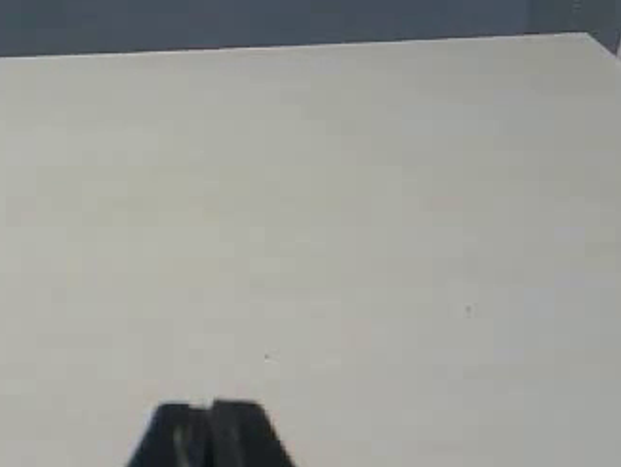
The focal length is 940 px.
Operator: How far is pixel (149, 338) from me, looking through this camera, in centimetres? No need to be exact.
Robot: 41 centimetres
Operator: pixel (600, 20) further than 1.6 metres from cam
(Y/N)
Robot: N
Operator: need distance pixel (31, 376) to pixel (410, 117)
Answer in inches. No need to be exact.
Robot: 12 inches
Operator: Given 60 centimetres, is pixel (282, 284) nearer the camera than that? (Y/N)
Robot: Y
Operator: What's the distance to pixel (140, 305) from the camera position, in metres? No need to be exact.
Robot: 0.43 metres
